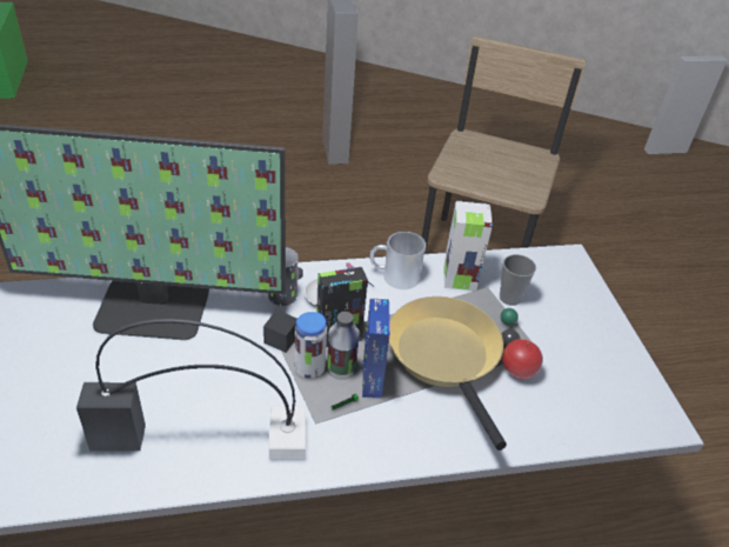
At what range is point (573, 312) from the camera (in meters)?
1.63

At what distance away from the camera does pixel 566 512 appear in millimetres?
2188

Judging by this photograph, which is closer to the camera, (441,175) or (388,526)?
(388,526)

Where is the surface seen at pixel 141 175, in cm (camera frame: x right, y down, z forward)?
(-40.7, -17.8, 130.6)

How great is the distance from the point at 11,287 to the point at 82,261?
0.23m

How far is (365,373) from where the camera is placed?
1358mm

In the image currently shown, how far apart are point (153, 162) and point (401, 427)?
0.67 metres

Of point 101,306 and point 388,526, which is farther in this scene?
point 388,526

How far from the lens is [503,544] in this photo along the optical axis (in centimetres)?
209.7

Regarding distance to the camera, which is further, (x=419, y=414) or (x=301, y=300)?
(x=301, y=300)

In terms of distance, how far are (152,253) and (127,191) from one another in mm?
153

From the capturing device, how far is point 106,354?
1.44 meters

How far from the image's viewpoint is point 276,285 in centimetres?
147.7

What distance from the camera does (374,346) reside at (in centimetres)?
130.7

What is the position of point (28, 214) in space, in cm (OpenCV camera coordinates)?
(-64.9, -11.4, 137.8)

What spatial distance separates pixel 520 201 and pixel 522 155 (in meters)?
0.31

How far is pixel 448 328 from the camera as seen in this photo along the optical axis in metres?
1.56
